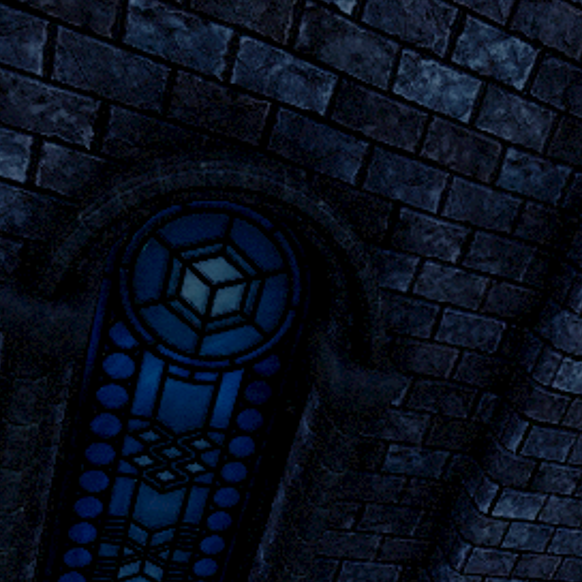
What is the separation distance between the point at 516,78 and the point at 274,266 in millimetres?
1383

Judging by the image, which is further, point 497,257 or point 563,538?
point 563,538

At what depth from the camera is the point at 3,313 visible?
2591 mm

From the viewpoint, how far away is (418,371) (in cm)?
322

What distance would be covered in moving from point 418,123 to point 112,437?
2.14m

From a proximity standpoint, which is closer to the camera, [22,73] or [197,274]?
[22,73]

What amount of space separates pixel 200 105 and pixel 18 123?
0.61 m

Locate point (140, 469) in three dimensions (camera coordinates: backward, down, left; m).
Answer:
(-3.70, 0.96, 0.76)

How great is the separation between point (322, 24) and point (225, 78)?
0.40 meters

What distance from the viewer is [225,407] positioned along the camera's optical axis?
3.64 m

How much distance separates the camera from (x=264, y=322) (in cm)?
352

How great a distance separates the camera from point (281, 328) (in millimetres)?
3544

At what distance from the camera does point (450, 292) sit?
3.11 metres

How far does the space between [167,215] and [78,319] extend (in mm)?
831

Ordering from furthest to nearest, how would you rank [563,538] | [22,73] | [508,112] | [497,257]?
[563,538]
[497,257]
[508,112]
[22,73]

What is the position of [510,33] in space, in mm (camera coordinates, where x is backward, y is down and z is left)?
(-2786, -1004, -888)

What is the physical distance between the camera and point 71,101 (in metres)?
2.70

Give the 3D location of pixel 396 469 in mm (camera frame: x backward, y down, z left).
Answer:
(-3388, 924, -548)

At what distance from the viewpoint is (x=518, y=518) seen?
3254 mm

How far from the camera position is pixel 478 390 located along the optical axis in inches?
130

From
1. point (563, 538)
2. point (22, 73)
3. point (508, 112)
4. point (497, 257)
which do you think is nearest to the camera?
point (22, 73)

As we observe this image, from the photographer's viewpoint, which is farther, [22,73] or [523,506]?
[523,506]

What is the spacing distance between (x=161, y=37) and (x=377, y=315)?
4.06ft
